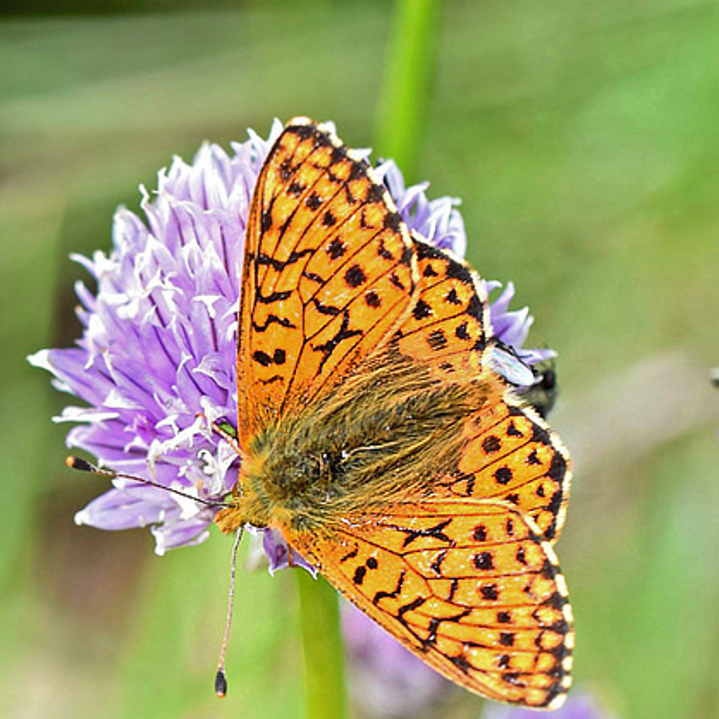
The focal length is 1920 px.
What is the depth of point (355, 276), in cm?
12.4
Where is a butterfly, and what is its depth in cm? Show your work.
Position in the image: (393, 429)
Edges: (274, 145), (516, 702)
Span in pixels = sqrt((516 - 274)^2 + (702 - 145)^2) = 607 px
Actual span: about 3.9 cm
Depth = focal length * actual span / span in pixels = 1920 * 3.9 / 607 = 12.3 cm
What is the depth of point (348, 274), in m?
0.124
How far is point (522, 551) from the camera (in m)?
0.116
